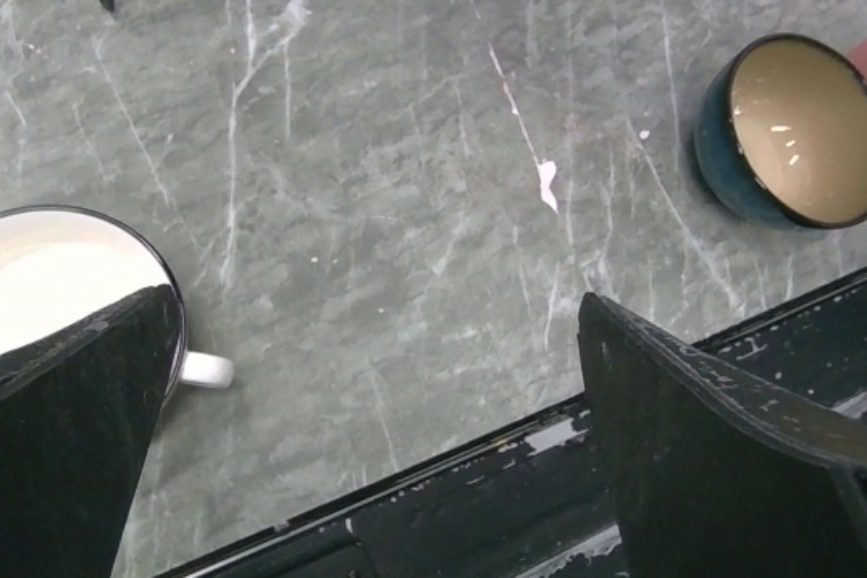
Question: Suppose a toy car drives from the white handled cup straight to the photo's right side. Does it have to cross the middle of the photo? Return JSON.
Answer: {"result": "yes"}

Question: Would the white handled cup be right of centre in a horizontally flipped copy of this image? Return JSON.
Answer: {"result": "yes"}

